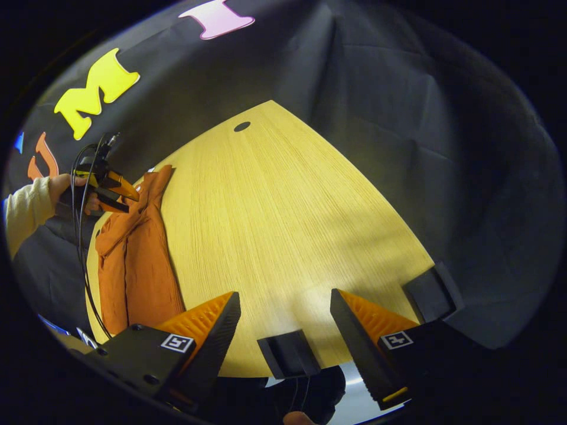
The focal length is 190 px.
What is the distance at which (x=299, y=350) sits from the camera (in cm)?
14.8

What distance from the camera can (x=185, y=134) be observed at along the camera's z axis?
578 millimetres

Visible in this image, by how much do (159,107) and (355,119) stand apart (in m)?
0.742

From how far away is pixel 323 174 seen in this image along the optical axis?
0.975 feet

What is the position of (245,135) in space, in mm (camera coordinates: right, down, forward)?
(-103, -241, 478)

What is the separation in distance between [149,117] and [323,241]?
66.8 cm

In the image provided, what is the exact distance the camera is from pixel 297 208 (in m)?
0.274

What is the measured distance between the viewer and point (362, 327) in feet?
0.267

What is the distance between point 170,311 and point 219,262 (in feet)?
0.440

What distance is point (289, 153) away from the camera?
362mm

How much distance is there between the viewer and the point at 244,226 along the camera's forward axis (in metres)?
0.287

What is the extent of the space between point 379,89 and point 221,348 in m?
0.813

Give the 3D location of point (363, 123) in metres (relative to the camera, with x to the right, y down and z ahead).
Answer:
(0.324, -0.416, 0.647)

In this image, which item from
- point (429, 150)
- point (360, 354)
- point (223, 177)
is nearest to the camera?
point (360, 354)

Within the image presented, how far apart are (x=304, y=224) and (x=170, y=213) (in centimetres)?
31.4

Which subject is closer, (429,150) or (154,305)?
(154,305)

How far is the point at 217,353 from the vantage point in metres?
0.074

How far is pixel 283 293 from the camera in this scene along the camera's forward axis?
0.206 metres

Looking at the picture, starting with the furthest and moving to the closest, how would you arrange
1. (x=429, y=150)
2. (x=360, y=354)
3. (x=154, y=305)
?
(x=429, y=150) > (x=154, y=305) > (x=360, y=354)

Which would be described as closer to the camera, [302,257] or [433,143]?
[302,257]

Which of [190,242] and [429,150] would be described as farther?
[429,150]

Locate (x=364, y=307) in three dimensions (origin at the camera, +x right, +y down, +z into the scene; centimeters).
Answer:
(5.5, 7.2, 10.5)

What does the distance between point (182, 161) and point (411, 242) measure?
631 mm
